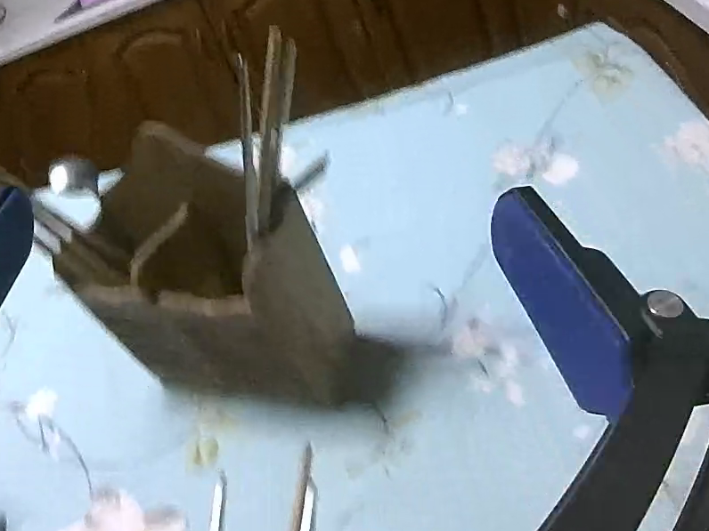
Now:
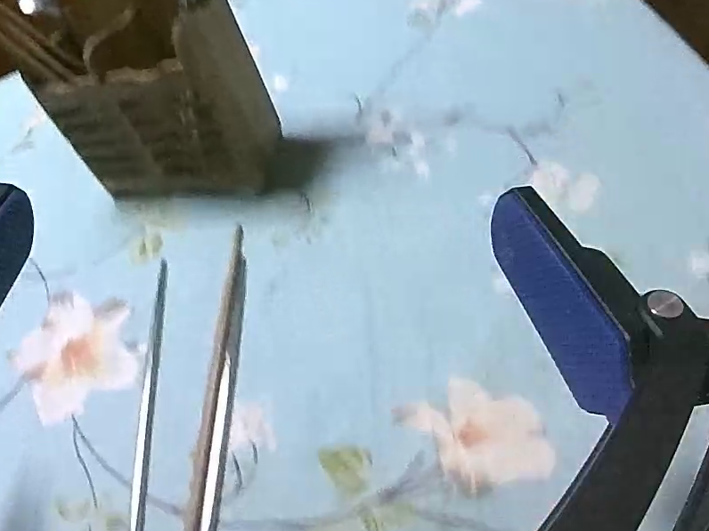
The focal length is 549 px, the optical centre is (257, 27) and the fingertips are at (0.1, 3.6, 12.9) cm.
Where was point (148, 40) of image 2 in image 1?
[205, 240]
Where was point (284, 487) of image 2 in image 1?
out of view
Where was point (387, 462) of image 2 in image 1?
out of view
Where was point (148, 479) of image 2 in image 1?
out of view
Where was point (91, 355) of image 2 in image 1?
out of view
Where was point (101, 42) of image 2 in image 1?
[151, 257]
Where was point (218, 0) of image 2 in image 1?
[293, 214]
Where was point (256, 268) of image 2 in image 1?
[328, 496]
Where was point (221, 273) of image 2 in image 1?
[288, 496]
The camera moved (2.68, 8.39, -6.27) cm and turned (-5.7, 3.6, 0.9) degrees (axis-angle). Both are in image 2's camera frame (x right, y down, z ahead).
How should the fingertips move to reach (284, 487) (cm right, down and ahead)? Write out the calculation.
In image 1: out of view, so can't triangulate
Depth: about 17.4 cm
Right of the camera: about 1.2 cm
Down from the camera: about 20.0 cm
From the fingertips = (right, down, depth) - fingertips = (1.2, 20.0, 17.4) - (0.1, 3.6, 12.9) = (1.1, 16.4, 4.5) cm
Between the fingers? no
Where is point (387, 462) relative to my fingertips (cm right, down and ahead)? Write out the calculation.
In image 1: out of view, so can't triangulate
Depth: about 17.1 cm
Right of the camera: about 5.4 cm
Down from the camera: about 18.3 cm
From the fingertips = (right, down, depth) - fingertips = (5.4, 18.3, 17.1) - (0.1, 3.6, 12.9) = (5.3, 14.7, 4.2) cm
Between the fingers? no
